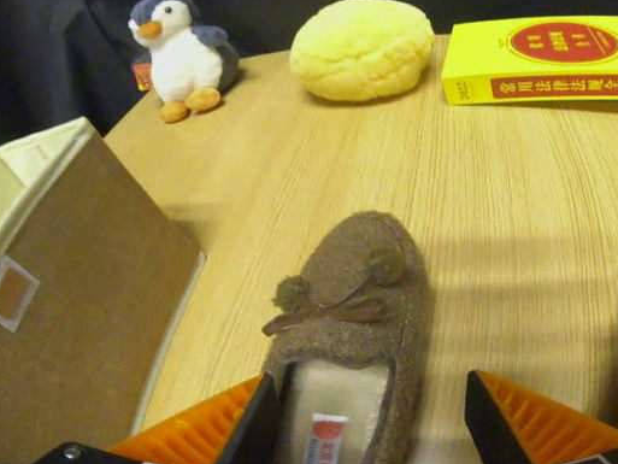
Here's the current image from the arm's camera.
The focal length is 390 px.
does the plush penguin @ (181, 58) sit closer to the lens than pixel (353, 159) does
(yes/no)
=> no
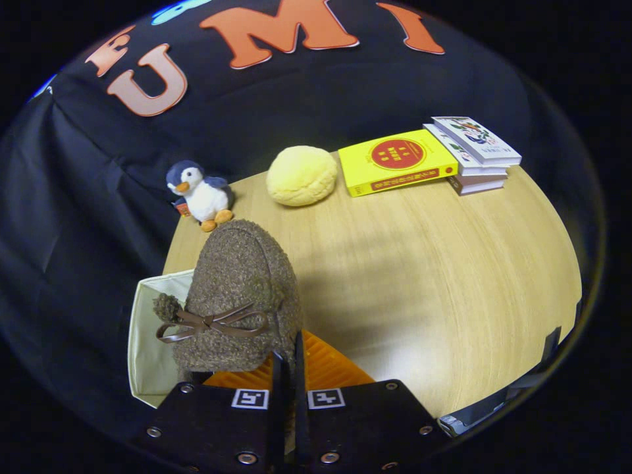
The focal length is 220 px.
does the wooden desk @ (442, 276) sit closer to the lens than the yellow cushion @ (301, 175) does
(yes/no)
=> yes
